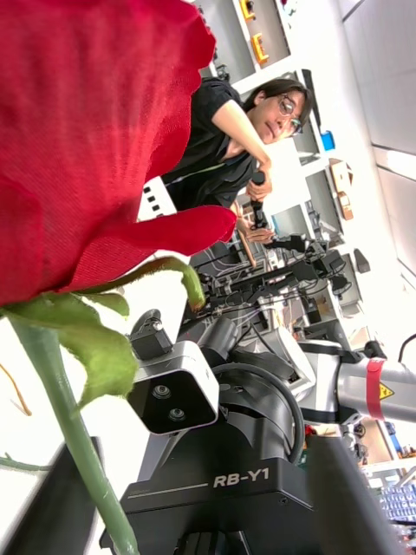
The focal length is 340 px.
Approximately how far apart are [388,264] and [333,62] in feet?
10.553

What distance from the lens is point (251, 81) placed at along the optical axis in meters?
4.785

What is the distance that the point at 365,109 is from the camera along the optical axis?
195.77 inches

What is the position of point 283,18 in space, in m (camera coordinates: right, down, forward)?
(1.020, -3.406, 4.410)

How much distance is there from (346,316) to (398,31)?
382.4 centimetres

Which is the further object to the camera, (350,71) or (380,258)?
(380,258)

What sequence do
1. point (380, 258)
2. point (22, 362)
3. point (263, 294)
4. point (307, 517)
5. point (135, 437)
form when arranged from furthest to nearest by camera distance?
point (380, 258) → point (263, 294) → point (135, 437) → point (22, 362) → point (307, 517)

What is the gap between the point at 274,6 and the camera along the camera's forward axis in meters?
4.451

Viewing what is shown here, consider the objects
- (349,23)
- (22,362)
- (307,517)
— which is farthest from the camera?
(349,23)

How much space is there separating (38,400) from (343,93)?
228.24 inches

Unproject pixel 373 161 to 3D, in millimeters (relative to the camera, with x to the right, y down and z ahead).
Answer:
(2574, -1792, 5202)

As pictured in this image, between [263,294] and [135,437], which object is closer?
[135,437]

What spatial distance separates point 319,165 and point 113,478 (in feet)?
17.716

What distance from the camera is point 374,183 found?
17.342 ft

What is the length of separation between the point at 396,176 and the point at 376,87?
1.207m

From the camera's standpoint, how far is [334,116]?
5.070 meters

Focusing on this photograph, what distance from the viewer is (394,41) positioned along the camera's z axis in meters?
3.720

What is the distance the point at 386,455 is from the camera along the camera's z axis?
4043 millimetres

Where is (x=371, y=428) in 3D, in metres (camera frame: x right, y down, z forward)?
(2.072, 1.897, 4.224)

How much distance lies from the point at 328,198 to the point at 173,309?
5055mm

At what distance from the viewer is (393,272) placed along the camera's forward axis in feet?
18.494

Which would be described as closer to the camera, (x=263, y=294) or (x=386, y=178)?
(x=263, y=294)

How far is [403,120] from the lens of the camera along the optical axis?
4.084 metres
